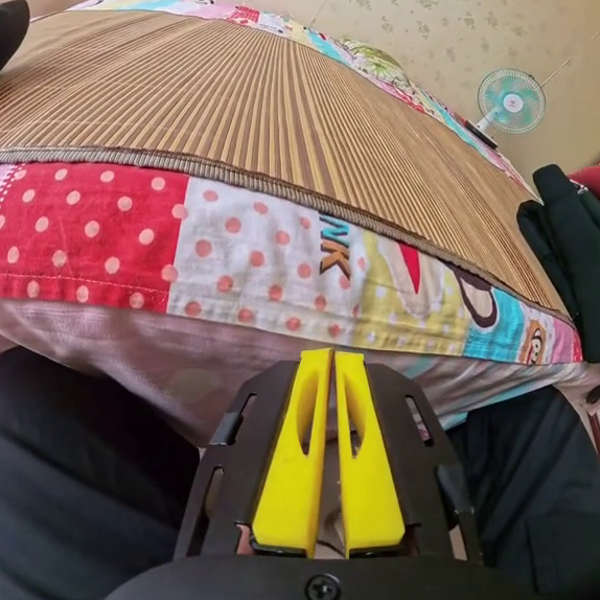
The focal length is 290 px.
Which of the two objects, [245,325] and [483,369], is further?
[483,369]

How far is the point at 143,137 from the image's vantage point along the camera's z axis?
198 millimetres

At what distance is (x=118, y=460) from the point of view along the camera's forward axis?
164 mm

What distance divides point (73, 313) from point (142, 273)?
0.053 meters

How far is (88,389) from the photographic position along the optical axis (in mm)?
205

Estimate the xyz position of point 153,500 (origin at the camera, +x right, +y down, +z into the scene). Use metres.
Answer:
(-0.105, 0.128, 0.155)

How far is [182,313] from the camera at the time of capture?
0.592 feet

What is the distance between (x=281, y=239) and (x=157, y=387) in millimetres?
164

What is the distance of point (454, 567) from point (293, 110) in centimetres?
44.0

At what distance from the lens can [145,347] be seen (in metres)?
0.194

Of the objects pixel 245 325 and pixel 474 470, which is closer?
pixel 245 325

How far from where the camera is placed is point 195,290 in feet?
0.592

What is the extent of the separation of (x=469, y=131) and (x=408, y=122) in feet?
3.922

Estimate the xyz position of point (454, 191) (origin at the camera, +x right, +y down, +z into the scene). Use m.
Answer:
(0.259, -0.200, 0.458)

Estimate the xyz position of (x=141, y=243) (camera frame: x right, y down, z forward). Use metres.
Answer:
(-0.095, -0.037, 0.166)

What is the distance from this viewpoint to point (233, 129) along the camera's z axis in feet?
0.836

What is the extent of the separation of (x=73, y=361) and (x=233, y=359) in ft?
0.431

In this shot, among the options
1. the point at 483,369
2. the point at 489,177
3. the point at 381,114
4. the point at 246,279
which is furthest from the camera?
the point at 489,177

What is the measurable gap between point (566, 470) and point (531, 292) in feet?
0.952

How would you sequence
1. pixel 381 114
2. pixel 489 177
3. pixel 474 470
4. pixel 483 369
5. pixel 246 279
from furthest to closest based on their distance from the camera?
pixel 489 177 → pixel 381 114 → pixel 474 470 → pixel 483 369 → pixel 246 279

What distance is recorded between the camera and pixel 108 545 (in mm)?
108

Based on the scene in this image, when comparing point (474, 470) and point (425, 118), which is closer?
point (474, 470)

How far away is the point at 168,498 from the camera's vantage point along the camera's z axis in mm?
170
